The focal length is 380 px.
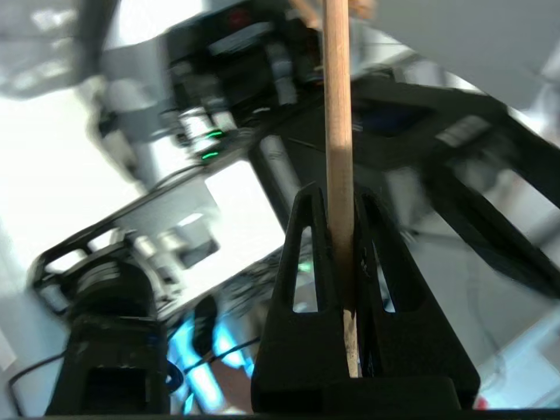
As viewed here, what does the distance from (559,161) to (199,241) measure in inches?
15.07

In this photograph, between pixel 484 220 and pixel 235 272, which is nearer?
pixel 484 220

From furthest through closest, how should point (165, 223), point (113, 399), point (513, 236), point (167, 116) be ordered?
point (167, 116), point (165, 223), point (113, 399), point (513, 236)

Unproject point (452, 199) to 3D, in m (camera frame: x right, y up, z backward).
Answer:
(0.122, 0.007, -0.261)

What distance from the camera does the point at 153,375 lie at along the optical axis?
341mm

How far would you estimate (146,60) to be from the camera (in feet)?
2.05

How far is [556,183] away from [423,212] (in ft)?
0.30

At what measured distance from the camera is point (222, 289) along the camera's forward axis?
0.51 m

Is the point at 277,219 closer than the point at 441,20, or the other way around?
the point at 441,20

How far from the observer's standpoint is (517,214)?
0.816ft

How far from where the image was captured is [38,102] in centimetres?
81.7

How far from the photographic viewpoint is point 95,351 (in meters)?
0.35

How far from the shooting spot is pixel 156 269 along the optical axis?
1.563ft

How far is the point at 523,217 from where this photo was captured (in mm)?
248

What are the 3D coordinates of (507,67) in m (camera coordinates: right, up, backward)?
(0.128, 0.080, -0.204)

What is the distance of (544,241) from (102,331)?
0.37 m

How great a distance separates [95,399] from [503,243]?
338 mm

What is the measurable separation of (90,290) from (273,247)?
0.723 ft

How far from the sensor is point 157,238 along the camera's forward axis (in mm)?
467

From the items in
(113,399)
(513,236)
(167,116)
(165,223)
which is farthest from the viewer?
(167,116)

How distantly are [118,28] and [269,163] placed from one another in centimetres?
32.9

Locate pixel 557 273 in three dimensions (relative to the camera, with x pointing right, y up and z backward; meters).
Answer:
(0.162, -0.037, -0.209)

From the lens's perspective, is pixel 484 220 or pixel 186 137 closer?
pixel 484 220
